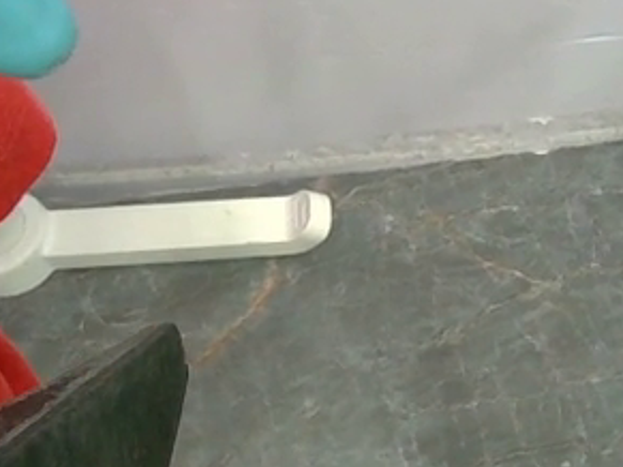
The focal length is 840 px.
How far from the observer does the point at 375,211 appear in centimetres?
51.1

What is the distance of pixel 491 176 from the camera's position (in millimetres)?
517

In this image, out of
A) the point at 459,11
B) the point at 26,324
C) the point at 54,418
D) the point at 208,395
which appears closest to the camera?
the point at 54,418

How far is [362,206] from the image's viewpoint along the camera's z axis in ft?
1.684

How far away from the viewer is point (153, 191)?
51.5 cm

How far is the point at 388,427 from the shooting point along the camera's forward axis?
17.29 inches

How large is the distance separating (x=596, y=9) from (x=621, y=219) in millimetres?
132

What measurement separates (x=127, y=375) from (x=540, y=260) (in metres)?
0.391

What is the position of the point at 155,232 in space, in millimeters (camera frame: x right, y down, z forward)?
(-87, -1, 491)

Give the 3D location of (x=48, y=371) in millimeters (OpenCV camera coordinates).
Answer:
(-140, 75, 476)

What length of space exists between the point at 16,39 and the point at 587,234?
1.477 ft

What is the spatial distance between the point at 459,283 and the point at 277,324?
0.106 metres

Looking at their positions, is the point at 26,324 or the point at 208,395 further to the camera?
the point at 26,324

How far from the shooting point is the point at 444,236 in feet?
1.630

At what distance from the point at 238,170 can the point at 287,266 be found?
69mm

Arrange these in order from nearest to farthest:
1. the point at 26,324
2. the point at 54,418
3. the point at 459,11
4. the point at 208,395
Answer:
1. the point at 54,418
2. the point at 459,11
3. the point at 208,395
4. the point at 26,324

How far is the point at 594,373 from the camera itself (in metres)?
0.443

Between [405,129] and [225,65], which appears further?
[405,129]

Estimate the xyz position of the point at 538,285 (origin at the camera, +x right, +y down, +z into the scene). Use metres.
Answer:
(0.132, 0.031, 0.473)

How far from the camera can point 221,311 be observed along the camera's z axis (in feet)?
1.590

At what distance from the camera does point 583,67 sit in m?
0.468

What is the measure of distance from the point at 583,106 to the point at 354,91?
0.470 feet

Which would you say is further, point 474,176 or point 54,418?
point 474,176
